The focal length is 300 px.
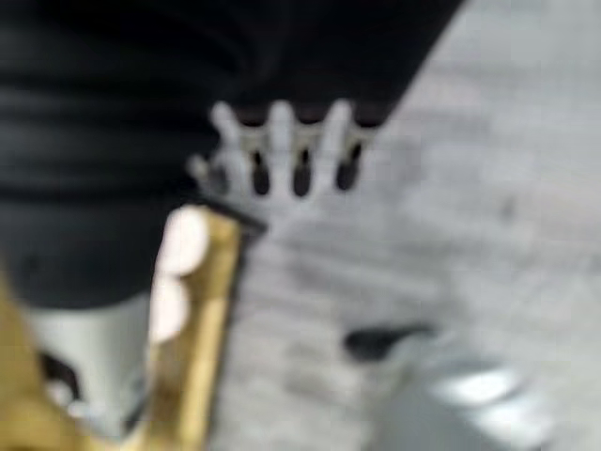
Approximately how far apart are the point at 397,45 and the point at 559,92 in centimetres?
65.7

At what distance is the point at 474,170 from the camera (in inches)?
22.07

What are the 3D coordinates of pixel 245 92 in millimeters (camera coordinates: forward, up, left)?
(84, 41, 11)

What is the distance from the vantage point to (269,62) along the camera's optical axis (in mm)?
70

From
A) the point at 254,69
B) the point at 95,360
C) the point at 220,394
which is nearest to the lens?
the point at 254,69

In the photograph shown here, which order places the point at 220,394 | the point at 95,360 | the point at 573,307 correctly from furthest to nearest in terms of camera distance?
1. the point at 220,394
2. the point at 573,307
3. the point at 95,360

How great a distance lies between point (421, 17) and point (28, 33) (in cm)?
9.0

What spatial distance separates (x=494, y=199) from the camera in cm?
55.1

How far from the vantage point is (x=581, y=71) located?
50.7cm

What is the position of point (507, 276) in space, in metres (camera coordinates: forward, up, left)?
(0.542, -0.067, -0.403)

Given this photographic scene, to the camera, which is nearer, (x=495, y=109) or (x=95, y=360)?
(x=95, y=360)

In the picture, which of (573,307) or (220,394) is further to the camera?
(220,394)

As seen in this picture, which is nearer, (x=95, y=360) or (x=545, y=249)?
(x=95, y=360)

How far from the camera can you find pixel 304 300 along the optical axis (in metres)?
0.66

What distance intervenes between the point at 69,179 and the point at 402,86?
3.74 inches

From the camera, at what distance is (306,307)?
660mm

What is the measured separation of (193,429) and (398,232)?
1.914ft

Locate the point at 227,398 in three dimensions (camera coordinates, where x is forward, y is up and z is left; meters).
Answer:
(0.727, -0.389, 0.143)

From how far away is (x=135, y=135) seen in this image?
0.07m

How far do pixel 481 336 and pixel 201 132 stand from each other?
0.65 meters

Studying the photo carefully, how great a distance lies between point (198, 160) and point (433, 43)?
8.6 centimetres

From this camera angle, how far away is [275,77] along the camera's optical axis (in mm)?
76

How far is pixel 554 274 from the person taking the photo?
0.52 m
